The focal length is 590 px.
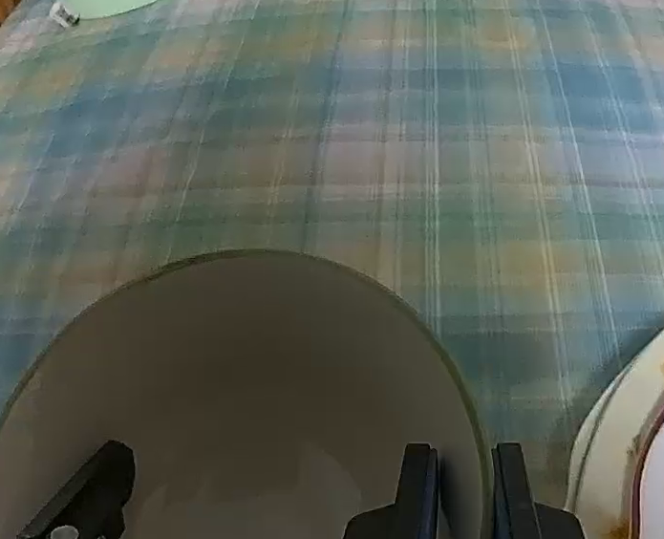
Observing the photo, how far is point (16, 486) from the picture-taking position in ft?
0.438

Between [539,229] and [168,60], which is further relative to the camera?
[168,60]

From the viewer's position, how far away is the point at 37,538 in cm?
11.5

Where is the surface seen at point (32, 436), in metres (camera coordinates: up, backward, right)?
(-0.042, -0.141, -0.083)

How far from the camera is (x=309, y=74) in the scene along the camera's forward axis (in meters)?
0.351

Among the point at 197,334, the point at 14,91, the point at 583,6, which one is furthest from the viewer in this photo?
the point at 14,91

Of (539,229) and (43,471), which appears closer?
(43,471)

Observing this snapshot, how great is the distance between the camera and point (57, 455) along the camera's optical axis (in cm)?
14.5

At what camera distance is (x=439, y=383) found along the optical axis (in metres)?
0.121

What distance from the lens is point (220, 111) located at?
342 mm

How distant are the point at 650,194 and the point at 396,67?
16.8 centimetres

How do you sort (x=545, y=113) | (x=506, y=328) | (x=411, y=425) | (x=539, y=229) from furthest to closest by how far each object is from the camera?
1. (x=545, y=113)
2. (x=539, y=229)
3. (x=506, y=328)
4. (x=411, y=425)

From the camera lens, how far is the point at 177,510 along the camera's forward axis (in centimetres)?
16.4

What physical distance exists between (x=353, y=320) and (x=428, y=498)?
0.054 meters

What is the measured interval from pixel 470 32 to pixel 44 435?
33.6 centimetres

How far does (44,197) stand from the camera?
327 mm

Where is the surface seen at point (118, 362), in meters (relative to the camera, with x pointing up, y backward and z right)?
(-0.025, -0.157, -0.061)

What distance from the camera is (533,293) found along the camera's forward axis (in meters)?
0.244

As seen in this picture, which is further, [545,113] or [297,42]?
[297,42]

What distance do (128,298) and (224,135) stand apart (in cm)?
19.4

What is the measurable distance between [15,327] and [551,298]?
10.44 inches

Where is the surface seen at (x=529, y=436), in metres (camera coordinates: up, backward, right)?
(-0.064, -0.209, 0.074)

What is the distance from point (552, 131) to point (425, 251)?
108mm
